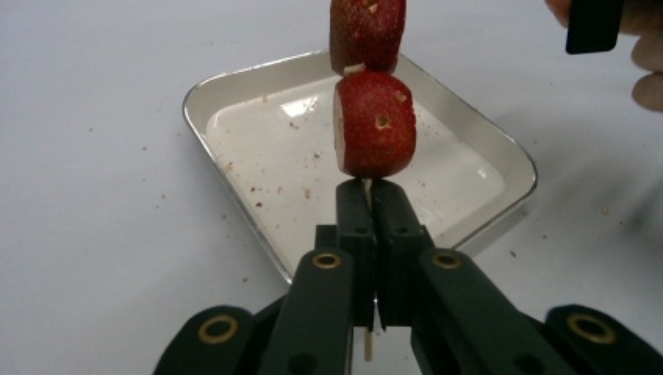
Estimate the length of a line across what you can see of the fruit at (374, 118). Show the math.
Real span ≈ 2.9 cm
Opposite edges: (374, 72), (374, 177)
Span in the image = 177 − 72 = 105 px
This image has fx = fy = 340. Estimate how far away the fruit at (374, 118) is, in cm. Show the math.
Distance from the camera = focal length × real span / span in the image = 340 × 2.9 / 105 = 9.4 cm
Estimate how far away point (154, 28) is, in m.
0.25
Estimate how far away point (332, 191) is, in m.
0.17
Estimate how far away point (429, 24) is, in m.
0.32
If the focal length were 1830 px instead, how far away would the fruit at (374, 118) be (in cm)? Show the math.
Distance from the camera = focal length × real span / span in the image = 1830 × 2.9 / 105 = 50.5 cm
